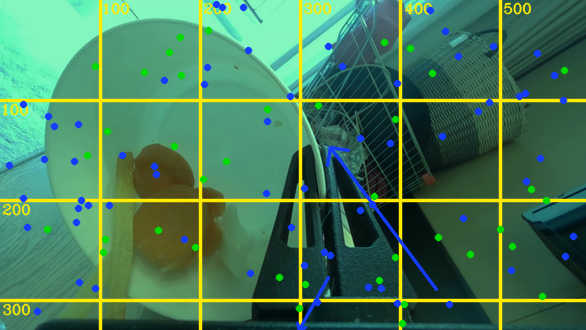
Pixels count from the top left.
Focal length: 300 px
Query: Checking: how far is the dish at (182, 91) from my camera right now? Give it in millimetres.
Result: Looking through the camera, the dish at (182, 91) is about 160 millimetres away.
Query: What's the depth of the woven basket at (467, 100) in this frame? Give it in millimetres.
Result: The woven basket at (467, 100) appears at a camera distance of 831 millimetres.
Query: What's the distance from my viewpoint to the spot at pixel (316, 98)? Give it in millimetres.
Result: From the lens, the spot at pixel (316, 98) is about 872 millimetres away.
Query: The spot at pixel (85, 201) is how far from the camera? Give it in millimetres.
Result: The spot at pixel (85, 201) sits 155 millimetres from the camera.
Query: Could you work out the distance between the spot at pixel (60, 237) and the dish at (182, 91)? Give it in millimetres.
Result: The spot at pixel (60, 237) and the dish at (182, 91) sit about 538 millimetres from each other.
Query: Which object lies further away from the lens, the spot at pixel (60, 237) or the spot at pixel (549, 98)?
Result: In this photo, of the spot at pixel (60, 237) and the spot at pixel (549, 98), the more distant one is the spot at pixel (549, 98).
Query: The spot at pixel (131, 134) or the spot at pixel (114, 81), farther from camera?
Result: Between the spot at pixel (131, 134) and the spot at pixel (114, 81), the more distant from the lens is the spot at pixel (131, 134).
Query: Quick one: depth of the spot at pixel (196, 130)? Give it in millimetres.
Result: The camera is separated from the spot at pixel (196, 130) by 175 millimetres.
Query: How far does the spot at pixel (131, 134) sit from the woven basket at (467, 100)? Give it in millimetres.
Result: The spot at pixel (131, 134) lies at a distance from the woven basket at (467, 100) of about 899 millimetres.
